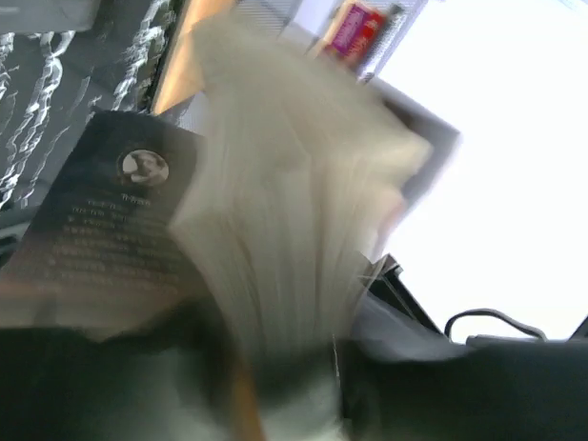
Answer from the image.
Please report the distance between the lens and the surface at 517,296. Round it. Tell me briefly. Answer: The z-distance from the camera to the surface at 517,296 is 82 cm.
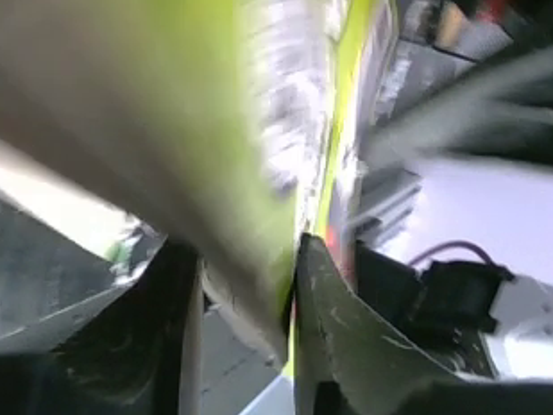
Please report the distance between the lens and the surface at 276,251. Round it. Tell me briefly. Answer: The z-distance from the camera to the surface at 276,251 is 13 cm.
